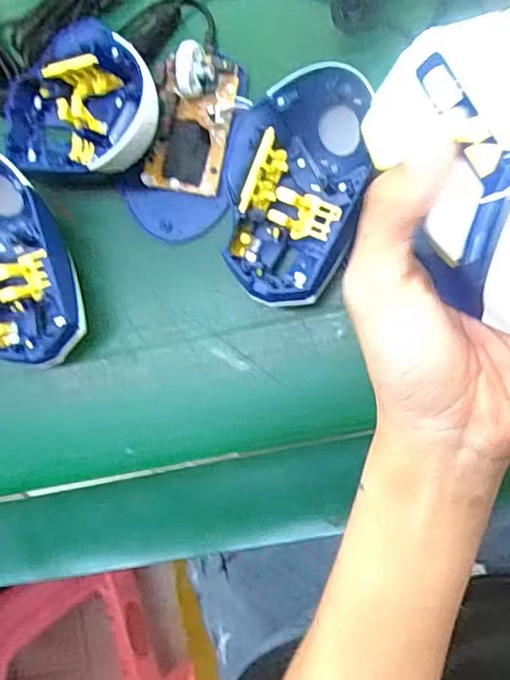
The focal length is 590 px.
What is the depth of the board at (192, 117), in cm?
32.6
